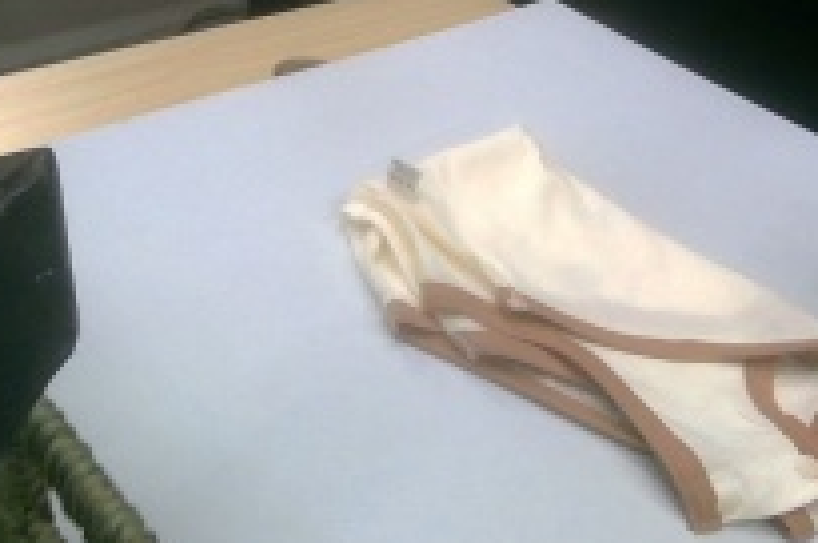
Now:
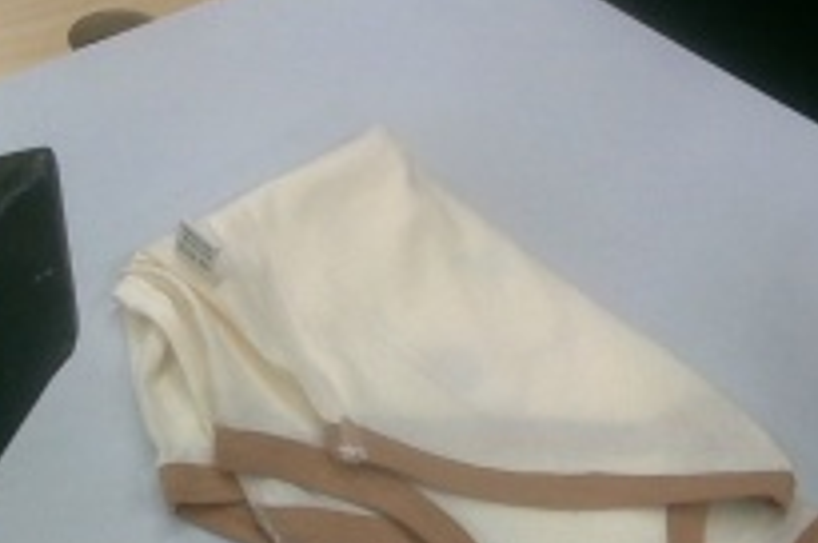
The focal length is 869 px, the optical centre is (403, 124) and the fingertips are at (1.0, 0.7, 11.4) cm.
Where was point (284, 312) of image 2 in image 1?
[458, 229]
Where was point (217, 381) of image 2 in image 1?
[422, 255]
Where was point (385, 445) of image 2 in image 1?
[539, 307]
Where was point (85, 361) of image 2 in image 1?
[325, 247]
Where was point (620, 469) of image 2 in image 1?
[709, 339]
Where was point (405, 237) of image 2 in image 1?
[539, 194]
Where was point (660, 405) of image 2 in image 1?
[735, 306]
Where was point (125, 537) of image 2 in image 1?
[363, 349]
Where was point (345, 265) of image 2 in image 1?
[498, 207]
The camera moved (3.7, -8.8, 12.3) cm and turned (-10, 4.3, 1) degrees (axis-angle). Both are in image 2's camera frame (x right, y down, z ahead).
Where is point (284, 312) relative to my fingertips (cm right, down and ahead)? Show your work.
Same point in image 1: (458, 229)
Lens distortion: small
With the camera's turn undone = (458, 229) rotated by (10, -4.3, -1) degrees = (393, 76)
Parallax in y = 76 - 312 = -236 px
Pixels from centre = 76 - 124 = -48 px
Depth = (focal length · move down - pixels from centre · move ahead) / parallax = (869 · (-8.8) - (-48) · 12.3) / (-236) = (-7647.2 - (-590.4)) / (-236) = -7056.8 / (-236) = 29.9 cm
Right of the camera = (x - centre x) · depth / focal length = (284 - 403) · 29.9 / 869 = -4.1 cm
Down from the camera = (y - centre y) · depth / focal length = (312 - 124) · 29.9 / 869 = 6.5 cm
From the fingertips = (right, down, depth) - fingertips = (-4.1, 6.5, 29.9) - (1.0, 0.7, 11.4) = (-5.1, 5.8, 18.5) cm
Between the fingers? no
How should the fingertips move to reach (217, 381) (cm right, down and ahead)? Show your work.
Same point in image 1: (422, 255)
Lens distortion: small
With the camera's turn undone = (422, 255) rotated by (10, -4.3, -1) degrees = (358, 103)
Parallax in y = 103 - 381 = -278 px
Pixels from centre = 103 - 124 = -21 px
Depth = (focal length · move down - pixels from centre · move ahead) / parallax = (869 · (-8.8) - (-21) · 12.3) / (-278) = (-7647.2 - (-258.3)) / (-278) = -7388.9 / (-278) = 26.6 cm
Right of the camera = (x - centre x) · depth / focal length = (217 - 403) · 26.6 / 869 = -5.7 cm
Down from the camera = (y - centre y) · depth / focal length = (381 - 124) · 26.6 / 869 = 7.9 cm
From the fingertips = (right, down, depth) - fingertips = (-5.7, 7.9, 26.6) - (1.0, 0.7, 11.4) = (-6.7, 7.2, 15.2) cm
Between the fingers? no
